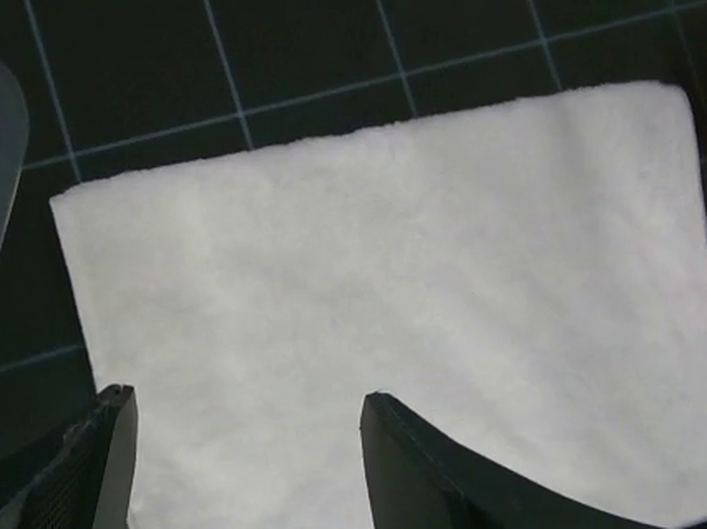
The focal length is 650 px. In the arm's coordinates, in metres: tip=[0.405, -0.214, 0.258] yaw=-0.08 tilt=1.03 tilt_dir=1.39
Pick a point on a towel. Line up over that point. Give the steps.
Towel: pixel (500, 264)
Where the gripper would land: (186, 410)
Offset right in the picture ~ 0.197 m
Offset up in the picture ~ 0.093 m
Picture right, in the arm's axes = (cos(yaw), sin(yaw)) = (cos(-0.08), sin(-0.08)) = (0.997, -0.080)
Picture up, in the arm's axes = (-sin(yaw), cos(yaw)) = (0.080, 0.997)
Move = offset right * picture right + offset up * picture up = 0.197 * (0.997, -0.080) + 0.093 * (0.080, 0.997) = (0.204, 0.077) m
Target = tip + move = (0.405, -0.214) + (0.204, 0.077) = (0.609, -0.137) m
Distance to move = sqrt(0.204**2 + 0.077**2) = 0.218 m
Lined up before moving (within 0.02 m)? 0.218 >= 0.02, so no
